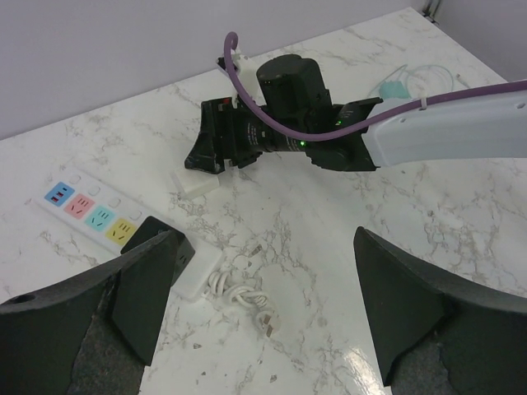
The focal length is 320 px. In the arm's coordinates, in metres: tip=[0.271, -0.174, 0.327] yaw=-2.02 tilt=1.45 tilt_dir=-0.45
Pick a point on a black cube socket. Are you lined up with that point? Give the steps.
Black cube socket: at (152, 226)
Where the gripper would land if lowered straight down: (268, 345)
Gap right in the picture ≈ -0.141 m
Gap up in the picture ≈ 0.122 m
Picture right, in the arm's axes = (cos(yaw), sin(yaw)) = (cos(-2.02), sin(-2.02)) = (-0.434, -0.901)
Picture up, in the arm's axes = (-sin(yaw), cos(yaw)) = (0.901, -0.434)
Move = gap right × picture right + gap up × picture up = -0.141 × (-0.434, -0.901) + 0.122 × (0.901, -0.434) = (0.171, 0.074) m
Goal = tip + move = (0.271, -0.174) + (0.171, 0.074) = (0.442, -0.100) m
Distance to move = √(0.171² + 0.074²) = 0.186 m
Lined up (within 0.02 m)? 0.186 ≥ 0.02, so no
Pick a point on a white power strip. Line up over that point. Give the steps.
White power strip: at (83, 202)
Where the gripper would land if lowered straight down: (268, 345)
Gap right in the picture ≈ -0.277 m
Gap up in the picture ≈ 0.195 m
Picture right, in the arm's axes = (cos(yaw), sin(yaw)) = (cos(-2.02), sin(-2.02)) = (-0.434, -0.901)
Picture up, in the arm's axes = (-sin(yaw), cos(yaw)) = (0.901, -0.434)
Move = gap right × picture right + gap up × picture up = -0.277 × (-0.434, -0.901) + 0.195 × (0.901, -0.434) = (0.296, 0.165) m
Goal = tip + move = (0.271, -0.174) + (0.296, 0.165) = (0.567, -0.009) m
Distance to move = √(0.296² + 0.165²) = 0.339 m
Lined up before moving (within 0.02 m)? 0.339 ≥ 0.02, so no
